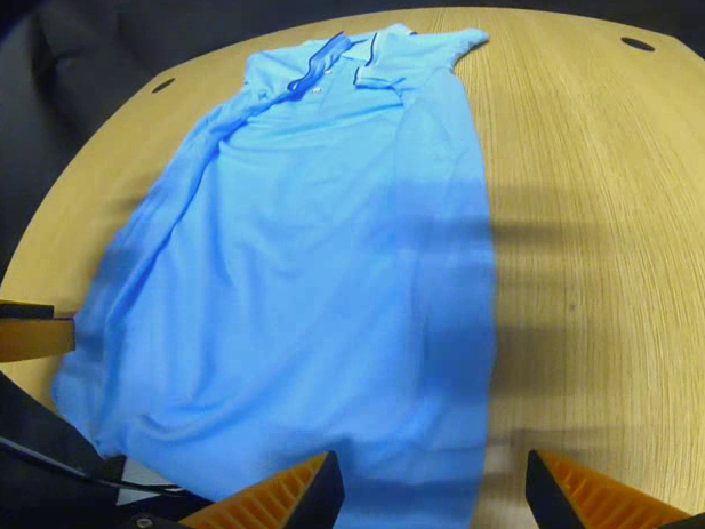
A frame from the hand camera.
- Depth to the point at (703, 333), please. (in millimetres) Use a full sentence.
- The point at (703, 333) has a depth from the camera of 120 millimetres.
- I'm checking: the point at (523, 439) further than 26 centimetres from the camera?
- no
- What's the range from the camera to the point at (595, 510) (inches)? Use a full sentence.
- In camera coordinates, the point at (595, 510) has a depth of 3 inches.
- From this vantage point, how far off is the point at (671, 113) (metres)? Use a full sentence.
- The distance between the lens and the point at (671, 113) is 0.21 metres.
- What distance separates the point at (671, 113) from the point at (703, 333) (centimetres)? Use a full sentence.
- Going straight from the point at (671, 113) to the point at (703, 333) covers 25 centimetres.
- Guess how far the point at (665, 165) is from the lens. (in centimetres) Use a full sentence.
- Seen from the camera, the point at (665, 165) lies at a depth of 18 centimetres.
